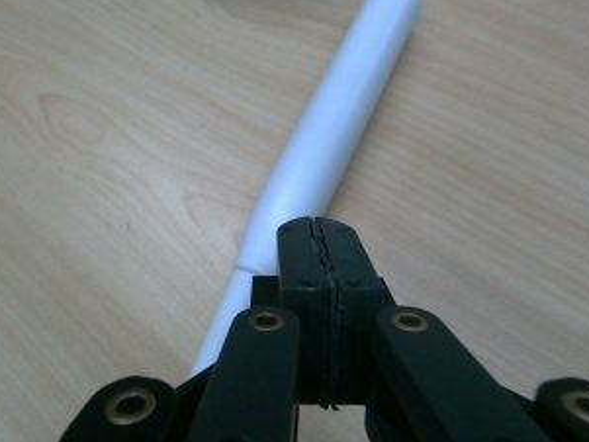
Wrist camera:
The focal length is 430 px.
Who is nearer to the camera, the point at x=343, y=118 or pixel x=20, y=108? Answer in JSON.
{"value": "point at x=343, y=118"}

how far away is pixel x=519, y=425 from the camera in this shot
Measure in cm. Round it. Answer in JSON.
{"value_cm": 5}

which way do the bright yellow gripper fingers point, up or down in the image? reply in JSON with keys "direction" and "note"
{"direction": "up", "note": "the gripper fingers are black, not bright yellow"}

I want the depth gap: how far behind pixel x=38, y=302 is pixel x=443, y=30? Measure in cm. Round it. Answer in JSON.
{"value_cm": 5}

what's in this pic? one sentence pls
A black gripper with its fingers closed sits in front of a long, smooth white object lying on a light wood-grain surface.

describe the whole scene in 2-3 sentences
The view looks down at a pale wood-grain surface with a long white rounded object lying diagonally across it. The object has a visible seam and gets narrower toward the bottom left. A black gripper with brass-coloured rings at its joints comes in from the bottom, its two fingertips together.

